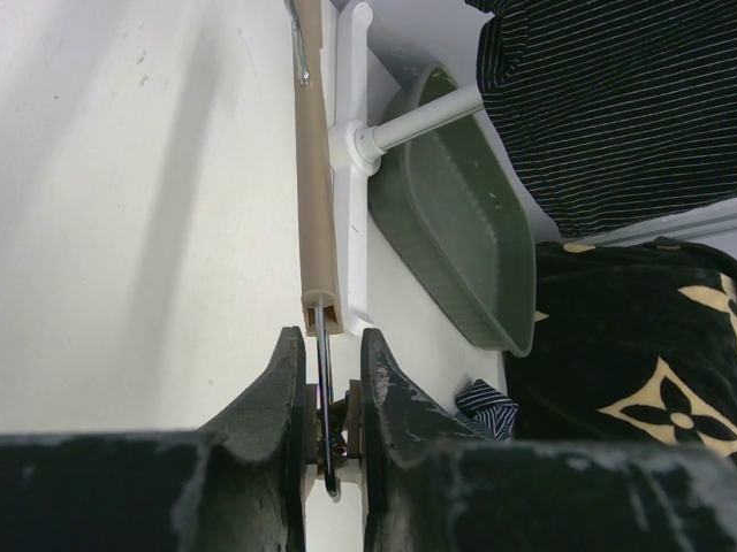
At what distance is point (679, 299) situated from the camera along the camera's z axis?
0.678 m

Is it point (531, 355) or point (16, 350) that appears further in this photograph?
point (531, 355)

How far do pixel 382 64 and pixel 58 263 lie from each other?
484mm

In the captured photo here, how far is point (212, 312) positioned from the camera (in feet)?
1.076

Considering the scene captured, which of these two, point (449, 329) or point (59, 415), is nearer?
point (59, 415)

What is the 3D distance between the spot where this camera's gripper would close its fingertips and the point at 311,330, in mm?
9

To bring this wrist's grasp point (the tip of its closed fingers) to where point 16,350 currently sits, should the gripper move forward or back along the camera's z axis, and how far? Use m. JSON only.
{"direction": "forward", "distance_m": 0.079}

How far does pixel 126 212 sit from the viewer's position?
11.40 inches

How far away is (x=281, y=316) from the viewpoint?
1.253 ft

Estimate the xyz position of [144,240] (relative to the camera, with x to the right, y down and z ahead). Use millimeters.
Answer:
(-137, -21, 296)

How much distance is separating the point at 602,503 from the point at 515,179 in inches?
32.69

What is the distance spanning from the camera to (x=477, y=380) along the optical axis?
2.136 feet

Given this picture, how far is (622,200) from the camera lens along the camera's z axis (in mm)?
333

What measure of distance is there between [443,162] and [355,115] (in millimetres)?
230

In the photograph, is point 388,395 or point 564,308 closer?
point 388,395

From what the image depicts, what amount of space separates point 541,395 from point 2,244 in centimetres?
63.5

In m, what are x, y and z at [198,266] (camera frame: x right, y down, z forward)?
(-0.113, -0.007, 0.326)

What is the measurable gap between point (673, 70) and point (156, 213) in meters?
0.320

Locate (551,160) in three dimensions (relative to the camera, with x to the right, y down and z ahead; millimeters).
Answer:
(123, -78, 342)

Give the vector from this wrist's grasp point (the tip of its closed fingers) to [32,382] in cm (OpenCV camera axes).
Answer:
(-15.4, 3.3, 8.3)

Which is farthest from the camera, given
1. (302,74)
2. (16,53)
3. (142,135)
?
(142,135)

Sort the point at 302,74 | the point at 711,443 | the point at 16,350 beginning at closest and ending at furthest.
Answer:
the point at 302,74 < the point at 16,350 < the point at 711,443

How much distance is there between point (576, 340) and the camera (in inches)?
26.84

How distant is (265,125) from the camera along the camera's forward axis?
0.410 m

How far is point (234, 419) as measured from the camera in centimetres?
8.3

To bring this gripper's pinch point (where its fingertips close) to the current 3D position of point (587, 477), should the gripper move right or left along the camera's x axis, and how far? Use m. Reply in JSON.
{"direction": "right", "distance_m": 0.023}

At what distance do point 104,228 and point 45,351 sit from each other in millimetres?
76
